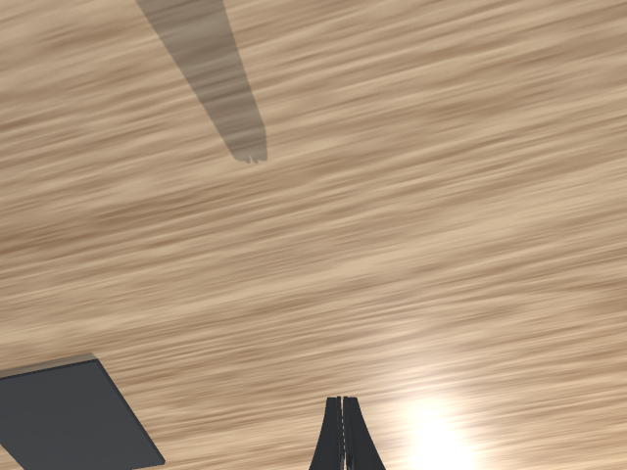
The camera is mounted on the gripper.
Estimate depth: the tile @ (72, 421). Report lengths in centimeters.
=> The camera is 18.8 cm from the tile @ (72, 421).
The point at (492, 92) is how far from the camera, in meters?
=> Roughly 0.122 m from the viewpoint.
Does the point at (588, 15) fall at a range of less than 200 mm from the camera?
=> yes
